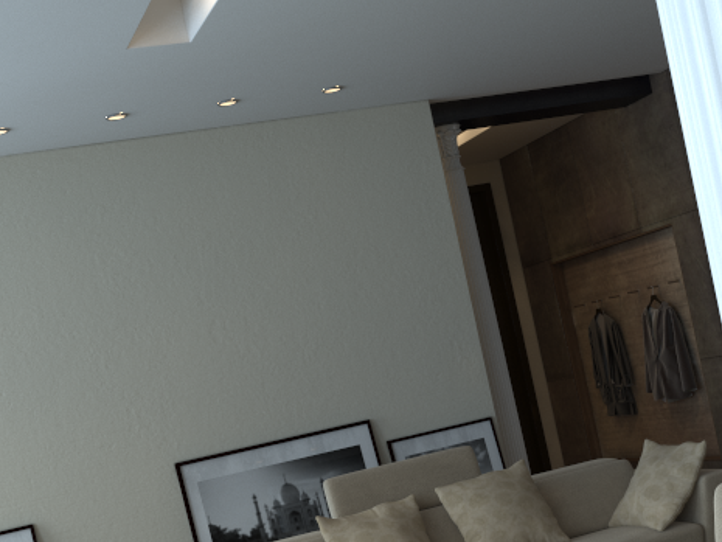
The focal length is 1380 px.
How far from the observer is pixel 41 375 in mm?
7717

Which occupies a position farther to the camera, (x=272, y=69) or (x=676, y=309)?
(x=676, y=309)

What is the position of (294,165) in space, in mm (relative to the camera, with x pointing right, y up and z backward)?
(-391, 624, -8326)

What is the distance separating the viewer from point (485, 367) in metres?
8.52

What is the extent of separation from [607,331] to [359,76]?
3.96 meters

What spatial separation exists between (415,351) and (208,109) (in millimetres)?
1922

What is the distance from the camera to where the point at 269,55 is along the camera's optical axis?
22.2ft

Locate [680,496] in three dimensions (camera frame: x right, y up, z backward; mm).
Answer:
(1519, -1068, -6400)

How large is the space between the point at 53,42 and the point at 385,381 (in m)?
3.25

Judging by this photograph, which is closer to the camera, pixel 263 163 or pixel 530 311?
pixel 263 163

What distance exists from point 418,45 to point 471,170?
15.6 feet

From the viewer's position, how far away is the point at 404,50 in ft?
23.7

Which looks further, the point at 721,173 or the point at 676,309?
the point at 676,309

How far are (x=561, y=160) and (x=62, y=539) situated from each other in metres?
5.17

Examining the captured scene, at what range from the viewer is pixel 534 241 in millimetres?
11593

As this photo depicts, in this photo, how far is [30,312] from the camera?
7.75m

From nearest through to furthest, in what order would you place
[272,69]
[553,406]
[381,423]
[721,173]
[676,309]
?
1. [721,173]
2. [272,69]
3. [381,423]
4. [676,309]
5. [553,406]

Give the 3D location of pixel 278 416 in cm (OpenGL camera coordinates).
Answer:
(-48, -86, -808)

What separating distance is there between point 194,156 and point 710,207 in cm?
723

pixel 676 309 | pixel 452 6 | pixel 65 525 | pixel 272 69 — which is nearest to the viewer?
pixel 452 6

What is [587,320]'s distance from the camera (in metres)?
11.2

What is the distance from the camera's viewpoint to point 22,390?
7677 millimetres

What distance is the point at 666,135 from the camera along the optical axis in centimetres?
940
